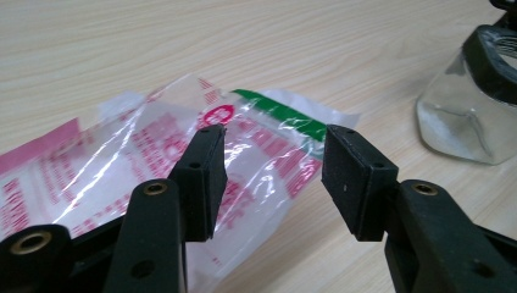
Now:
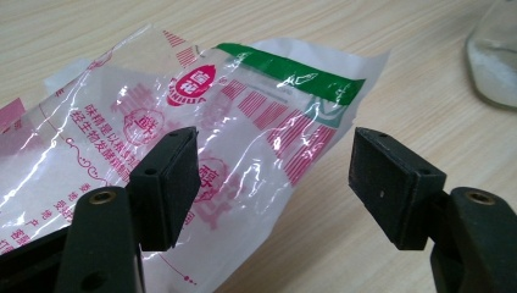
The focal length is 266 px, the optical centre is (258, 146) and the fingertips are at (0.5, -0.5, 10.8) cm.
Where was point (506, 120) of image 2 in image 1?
[441, 163]
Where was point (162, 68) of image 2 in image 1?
[192, 104]
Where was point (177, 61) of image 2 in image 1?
[204, 100]
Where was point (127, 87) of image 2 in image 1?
[168, 117]
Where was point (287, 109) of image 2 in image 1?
[288, 144]
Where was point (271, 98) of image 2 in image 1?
[276, 134]
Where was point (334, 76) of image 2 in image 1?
[322, 124]
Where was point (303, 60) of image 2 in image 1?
[300, 110]
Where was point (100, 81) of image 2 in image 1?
[148, 112]
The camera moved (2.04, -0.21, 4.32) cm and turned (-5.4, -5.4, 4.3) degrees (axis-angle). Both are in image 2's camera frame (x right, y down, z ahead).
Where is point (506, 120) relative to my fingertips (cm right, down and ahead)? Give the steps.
Match in image 1: (441, 163)
Lens distortion: small
Without the rotation = (441, 163) rotated by (5.4, 5.4, -4.3) degrees = (481, 122)
Disparity in x = 481 - 506 = -25 px
Pixels from centre = 481 - 258 = 223 px
Depth = (focal length × move right - pixels from centre × move ahead) / disparity = (266 × 2.04 - 223 × 4.32) / (-25) = (542.64 - 963.36) / (-25) = -420.72 / (-25) = 16.8 cm
Right of the camera ≈ 15.9 cm
Down from the camera ≈ -1.7 cm
From the fingertips = (right, down, depth) - fingertips = (15.9, -1.7, 16.8) - (0.5, -0.5, 10.8) = (15.4, -1.2, 6.0) cm
Between the fingers? no
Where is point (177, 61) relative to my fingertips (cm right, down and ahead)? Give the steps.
Match in image 1: (204, 100)
Lens distortion: small
Without the rotation = (204, 100) rotated by (5.4, 5.4, -4.3) degrees = (225, 78)
Disparity in x = 225 - 177 = 48 px
Pixels from centre = 225 - 258 = -33 px
Depth = (focal length × move right - pixels from centre × move ahead) / disparity = (266 × 2.04 - (-33) × 4.32) / 48 = (542.64 - (-142.56)) / 48 = 685.2 / 48 = 14.3 cm
Right of the camera = (x - centre x) × depth / focal length = (177 - 258) × 14.3 / 266 = -4.4 cm
Down from the camera = (y - centre y) × depth / focal length = (61 - 146) × 14.3 / 266 = -4.6 cm
From the fingertips = (right, down, depth) - fingertips = (-4.4, -4.6, 14.3) - (0.5, -0.5, 10.8) = (-4.9, -4.1, 3.5) cm
Between the fingers? no
